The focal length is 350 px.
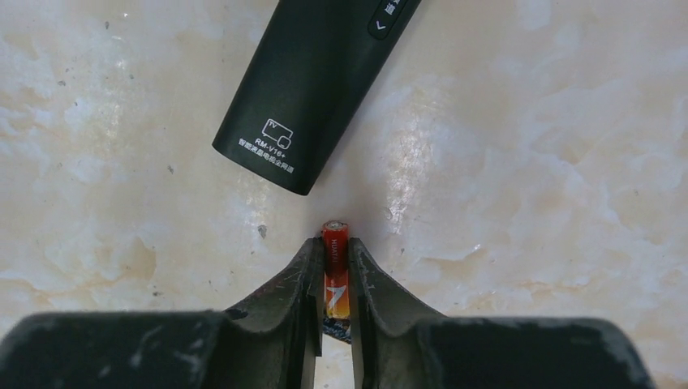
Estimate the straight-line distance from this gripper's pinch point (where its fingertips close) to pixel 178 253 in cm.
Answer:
6.9

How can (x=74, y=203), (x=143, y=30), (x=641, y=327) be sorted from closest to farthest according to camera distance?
(x=143, y=30)
(x=74, y=203)
(x=641, y=327)

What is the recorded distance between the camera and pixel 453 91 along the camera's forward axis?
13.1 centimetres

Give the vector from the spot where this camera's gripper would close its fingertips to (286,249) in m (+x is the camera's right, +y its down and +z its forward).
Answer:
(-0.021, 0.002, 0.003)

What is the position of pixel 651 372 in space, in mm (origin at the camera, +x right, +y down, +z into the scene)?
(157, 90, 177)

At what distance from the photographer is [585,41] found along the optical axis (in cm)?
12.6

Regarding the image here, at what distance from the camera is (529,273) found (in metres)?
0.16

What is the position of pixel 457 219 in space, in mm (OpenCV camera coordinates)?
(48, 9, 148)

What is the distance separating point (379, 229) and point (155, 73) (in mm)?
106

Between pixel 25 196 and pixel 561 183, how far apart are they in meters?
0.22

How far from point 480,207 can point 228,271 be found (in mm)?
113

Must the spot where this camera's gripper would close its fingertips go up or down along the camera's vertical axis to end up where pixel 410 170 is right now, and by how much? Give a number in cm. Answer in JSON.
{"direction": "up", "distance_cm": 3.1}

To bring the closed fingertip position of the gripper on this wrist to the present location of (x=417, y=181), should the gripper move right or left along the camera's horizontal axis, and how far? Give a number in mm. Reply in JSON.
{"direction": "right", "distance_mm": 34}

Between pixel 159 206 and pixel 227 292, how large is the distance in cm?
4.9

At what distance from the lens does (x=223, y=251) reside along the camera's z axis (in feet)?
0.50

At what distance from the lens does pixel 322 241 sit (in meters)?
0.14

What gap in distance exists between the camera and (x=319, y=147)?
0.12 metres

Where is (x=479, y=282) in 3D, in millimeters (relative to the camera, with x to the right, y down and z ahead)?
(61, 39, 159)

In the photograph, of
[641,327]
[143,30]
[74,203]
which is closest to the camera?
[143,30]

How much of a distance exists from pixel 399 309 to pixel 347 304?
3.15 inches

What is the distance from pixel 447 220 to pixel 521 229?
33 mm

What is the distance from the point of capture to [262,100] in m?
0.12

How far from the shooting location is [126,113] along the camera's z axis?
5.23 inches

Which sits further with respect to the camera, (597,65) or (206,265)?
(206,265)

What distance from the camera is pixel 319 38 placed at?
11.3 centimetres

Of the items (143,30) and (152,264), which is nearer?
(143,30)
